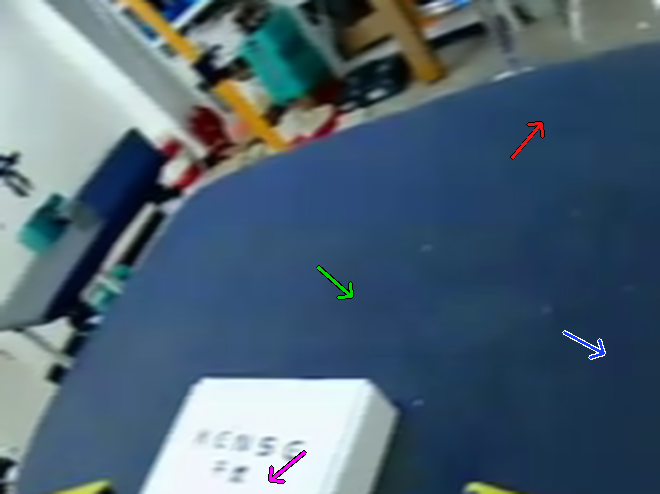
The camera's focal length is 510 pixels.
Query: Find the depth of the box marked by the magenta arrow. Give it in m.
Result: 0.318 m
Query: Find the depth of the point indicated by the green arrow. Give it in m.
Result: 0.475 m
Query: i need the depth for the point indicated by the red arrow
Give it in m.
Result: 0.471 m
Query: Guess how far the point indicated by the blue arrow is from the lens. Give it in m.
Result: 0.276 m
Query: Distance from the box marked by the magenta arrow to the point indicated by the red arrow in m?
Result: 0.415 m
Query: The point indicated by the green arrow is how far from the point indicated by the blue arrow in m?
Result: 0.250 m
